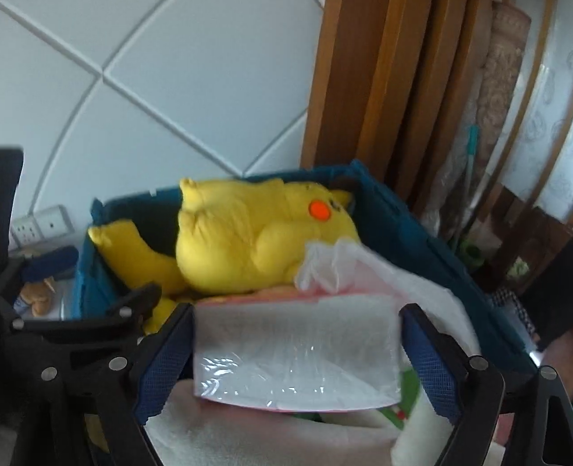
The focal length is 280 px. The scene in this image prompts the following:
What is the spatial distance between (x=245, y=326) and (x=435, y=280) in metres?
0.265

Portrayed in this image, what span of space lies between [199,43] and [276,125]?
10.57 inches

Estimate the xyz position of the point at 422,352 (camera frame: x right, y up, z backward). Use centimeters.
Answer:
(4.8, -4.3, -8.3)

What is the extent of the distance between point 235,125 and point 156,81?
0.670ft

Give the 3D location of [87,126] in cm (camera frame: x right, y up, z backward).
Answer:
(-39.7, 20.5, -40.9)

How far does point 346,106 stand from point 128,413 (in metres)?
0.591

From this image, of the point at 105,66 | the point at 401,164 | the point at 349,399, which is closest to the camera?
the point at 349,399

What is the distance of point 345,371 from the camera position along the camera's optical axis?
0.092 meters

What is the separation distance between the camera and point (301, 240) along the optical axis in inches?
10.48

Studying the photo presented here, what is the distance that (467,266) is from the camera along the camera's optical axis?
103.3cm

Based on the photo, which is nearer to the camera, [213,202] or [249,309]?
[249,309]

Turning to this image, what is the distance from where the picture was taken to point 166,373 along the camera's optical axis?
0.082m

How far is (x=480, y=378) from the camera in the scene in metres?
0.059

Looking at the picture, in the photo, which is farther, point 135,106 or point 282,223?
point 135,106

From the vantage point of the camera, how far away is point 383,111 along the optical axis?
0.524 meters

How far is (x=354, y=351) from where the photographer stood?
0.309ft

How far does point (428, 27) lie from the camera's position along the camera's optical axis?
1.417 ft

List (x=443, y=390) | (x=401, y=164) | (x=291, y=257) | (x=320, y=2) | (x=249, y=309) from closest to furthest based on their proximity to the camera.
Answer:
(x=443, y=390), (x=249, y=309), (x=291, y=257), (x=320, y=2), (x=401, y=164)

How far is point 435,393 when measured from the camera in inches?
2.77

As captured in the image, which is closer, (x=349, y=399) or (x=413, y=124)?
(x=349, y=399)

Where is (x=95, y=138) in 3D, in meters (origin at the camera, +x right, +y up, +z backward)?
(-0.387, 0.187, -0.432)

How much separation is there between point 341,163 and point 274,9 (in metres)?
0.386

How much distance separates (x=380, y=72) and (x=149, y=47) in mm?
462
